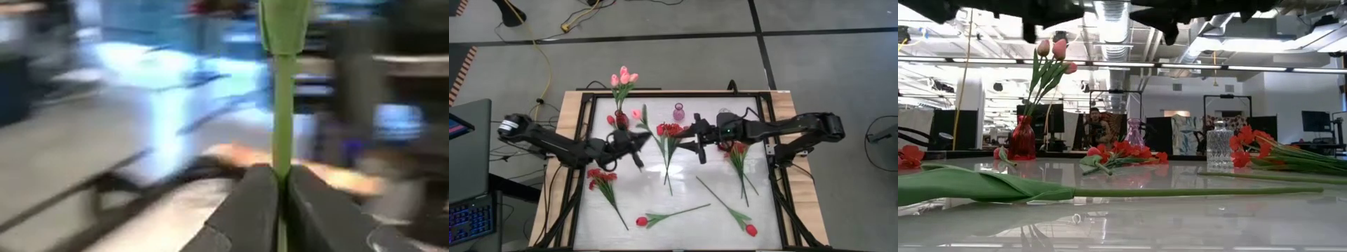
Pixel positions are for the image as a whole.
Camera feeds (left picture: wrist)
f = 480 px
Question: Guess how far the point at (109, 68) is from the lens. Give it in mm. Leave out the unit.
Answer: 4959

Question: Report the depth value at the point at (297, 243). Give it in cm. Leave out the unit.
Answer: 8.8

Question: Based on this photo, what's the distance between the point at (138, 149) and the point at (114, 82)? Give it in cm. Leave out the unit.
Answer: 174.2

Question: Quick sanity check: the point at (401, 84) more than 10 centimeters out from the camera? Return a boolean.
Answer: true

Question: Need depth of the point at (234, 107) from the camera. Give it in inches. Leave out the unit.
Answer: 164.9

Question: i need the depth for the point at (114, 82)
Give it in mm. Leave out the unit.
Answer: 4745

